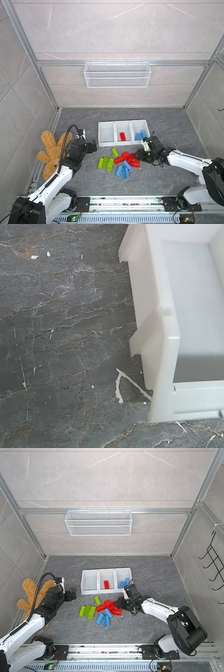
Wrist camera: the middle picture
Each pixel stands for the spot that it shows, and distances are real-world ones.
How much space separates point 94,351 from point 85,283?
0.206ft

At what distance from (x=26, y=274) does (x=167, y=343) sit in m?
0.147

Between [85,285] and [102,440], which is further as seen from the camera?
[85,285]

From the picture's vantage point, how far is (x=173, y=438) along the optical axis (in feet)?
0.790

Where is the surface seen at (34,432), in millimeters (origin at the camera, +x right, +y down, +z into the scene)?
(-57, 63, 218)

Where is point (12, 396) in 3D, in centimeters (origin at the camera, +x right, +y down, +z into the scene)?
(-7.6, 4.1, 22.1)

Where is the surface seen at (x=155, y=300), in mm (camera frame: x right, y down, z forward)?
(29, -23, 190)

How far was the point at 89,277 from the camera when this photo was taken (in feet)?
0.884

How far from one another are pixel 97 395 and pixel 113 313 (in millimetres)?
69

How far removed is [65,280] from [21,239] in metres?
0.061

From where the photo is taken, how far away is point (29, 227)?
272mm

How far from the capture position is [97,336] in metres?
0.253

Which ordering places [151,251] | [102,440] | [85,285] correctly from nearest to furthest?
1. [151,251]
2. [102,440]
3. [85,285]

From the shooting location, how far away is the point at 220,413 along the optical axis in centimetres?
22.4

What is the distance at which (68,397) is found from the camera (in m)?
0.231

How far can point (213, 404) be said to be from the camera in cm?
21.9

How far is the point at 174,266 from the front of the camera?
29.4 cm

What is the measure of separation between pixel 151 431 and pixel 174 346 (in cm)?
8.3

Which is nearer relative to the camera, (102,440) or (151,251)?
(151,251)

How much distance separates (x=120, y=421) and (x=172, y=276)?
143 mm

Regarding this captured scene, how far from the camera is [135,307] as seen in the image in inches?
10.61

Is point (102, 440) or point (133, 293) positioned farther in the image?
point (133, 293)

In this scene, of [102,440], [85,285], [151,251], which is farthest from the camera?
[85,285]
